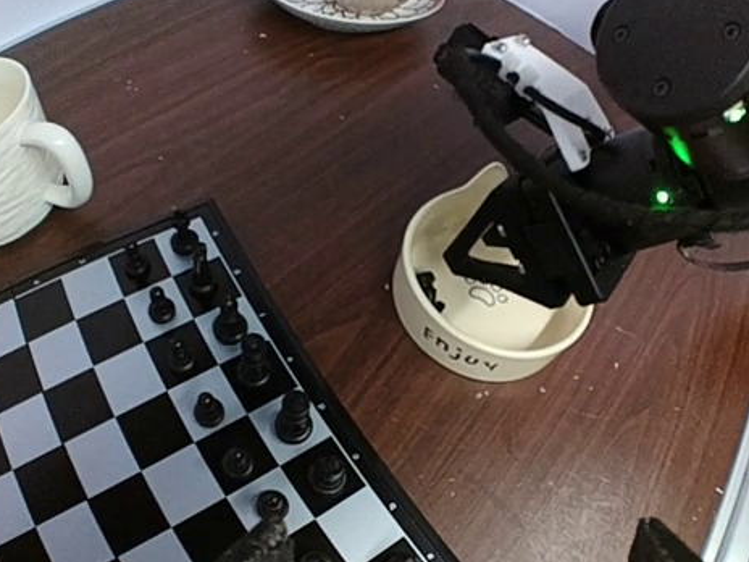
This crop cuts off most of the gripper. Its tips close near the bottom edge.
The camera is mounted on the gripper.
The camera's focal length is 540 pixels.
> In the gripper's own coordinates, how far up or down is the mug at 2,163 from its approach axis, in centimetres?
4.5 centimetres up.
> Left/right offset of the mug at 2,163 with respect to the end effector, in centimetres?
26.4 centimetres to the left.
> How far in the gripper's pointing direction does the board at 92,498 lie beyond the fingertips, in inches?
About 3.0 inches.
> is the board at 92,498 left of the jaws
Yes.
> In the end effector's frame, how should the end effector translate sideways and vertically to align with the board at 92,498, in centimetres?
17.6 centimetres to the left, 9.8 centimetres down.
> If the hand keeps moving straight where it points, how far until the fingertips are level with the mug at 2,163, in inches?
About 6.7 inches.
